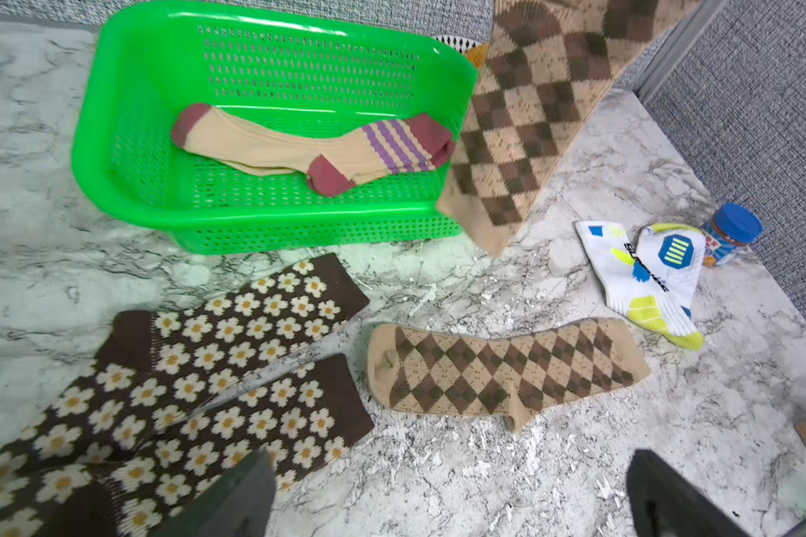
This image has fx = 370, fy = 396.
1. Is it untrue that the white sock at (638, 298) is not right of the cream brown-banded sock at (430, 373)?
Yes.
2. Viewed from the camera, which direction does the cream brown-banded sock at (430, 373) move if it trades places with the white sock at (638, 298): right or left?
Right.
